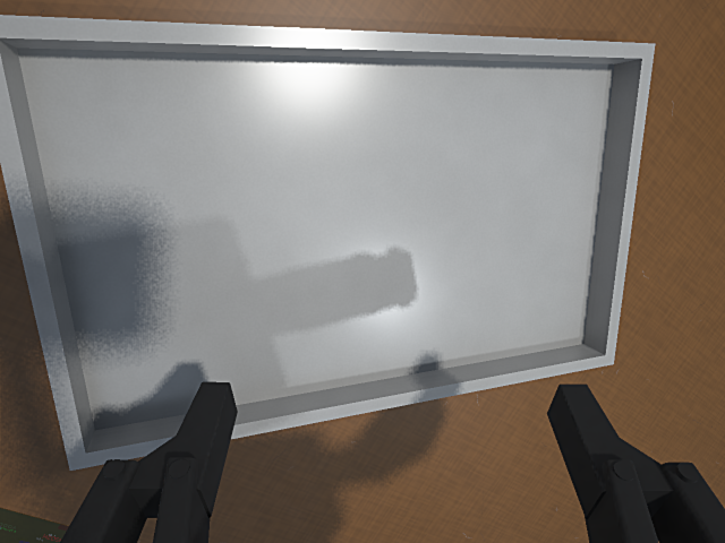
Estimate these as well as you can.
- What's the length of the vector from the tray located at (310, 216) to pixel (323, 207) in cm?
- Approximately 0.6 cm.
- What depth does the camera see pixel (184, 338) at in cm?
- Approximately 16.6 cm.
- Looking at this photo, is pixel (523, 148) or pixel (663, 437) farther from where the picture was taken?
- Pixel (663, 437).
